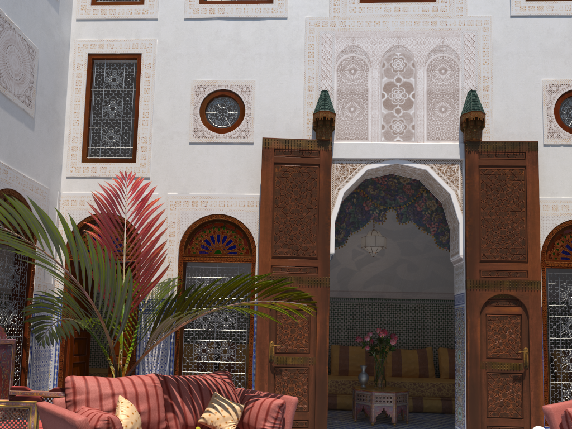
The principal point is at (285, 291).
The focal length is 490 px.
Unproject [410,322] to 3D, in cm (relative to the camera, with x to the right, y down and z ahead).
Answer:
(158, 39, 621)

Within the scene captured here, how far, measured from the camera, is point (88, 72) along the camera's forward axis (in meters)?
4.25

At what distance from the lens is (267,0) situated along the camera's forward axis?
422cm

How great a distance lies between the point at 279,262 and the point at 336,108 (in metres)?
1.40

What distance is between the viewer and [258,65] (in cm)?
418

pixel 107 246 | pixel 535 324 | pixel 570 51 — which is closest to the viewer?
pixel 107 246

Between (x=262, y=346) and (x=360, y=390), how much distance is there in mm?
1378

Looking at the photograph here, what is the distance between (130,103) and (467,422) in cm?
576

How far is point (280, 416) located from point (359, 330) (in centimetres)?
347

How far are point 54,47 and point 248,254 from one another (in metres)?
2.33

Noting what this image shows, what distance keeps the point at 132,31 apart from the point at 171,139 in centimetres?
104

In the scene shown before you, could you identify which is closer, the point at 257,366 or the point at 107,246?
the point at 107,246

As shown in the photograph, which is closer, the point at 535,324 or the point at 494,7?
the point at 535,324

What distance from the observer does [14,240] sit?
2.71 metres

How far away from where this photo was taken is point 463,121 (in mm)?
3974

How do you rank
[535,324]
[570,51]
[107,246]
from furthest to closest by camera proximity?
[570,51] > [535,324] > [107,246]

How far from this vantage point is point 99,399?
8.56 ft

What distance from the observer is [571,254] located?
393cm

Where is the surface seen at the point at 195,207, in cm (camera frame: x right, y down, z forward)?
(-75, -70, 409)

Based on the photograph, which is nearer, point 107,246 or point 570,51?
point 107,246

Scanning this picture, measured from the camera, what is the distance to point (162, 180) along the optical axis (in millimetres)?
4131

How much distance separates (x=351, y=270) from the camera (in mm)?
6302

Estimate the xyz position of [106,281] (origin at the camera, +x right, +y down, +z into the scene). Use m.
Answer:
(-1.06, -0.06, 2.89)
